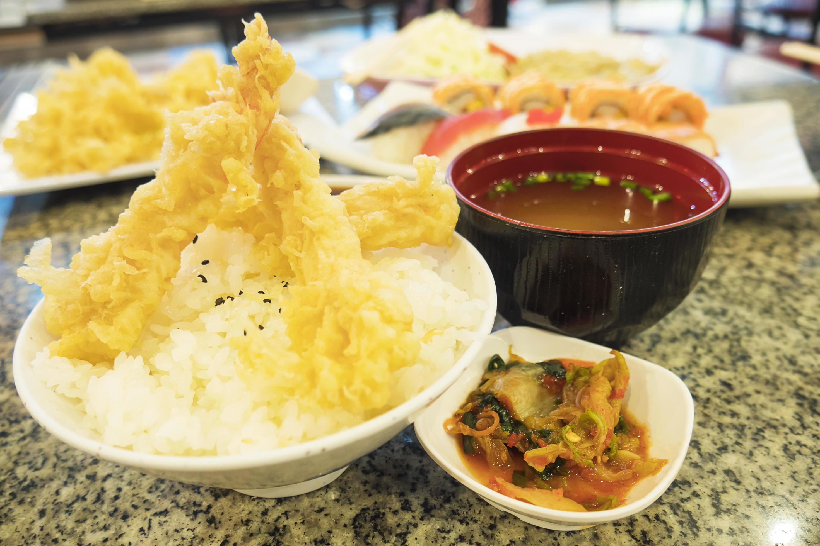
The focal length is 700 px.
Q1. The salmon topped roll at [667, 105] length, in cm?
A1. 4.5 centimetres

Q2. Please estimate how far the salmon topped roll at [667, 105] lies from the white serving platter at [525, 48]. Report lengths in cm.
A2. 29.0 centimetres

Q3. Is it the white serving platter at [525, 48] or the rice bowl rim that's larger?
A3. the white serving platter

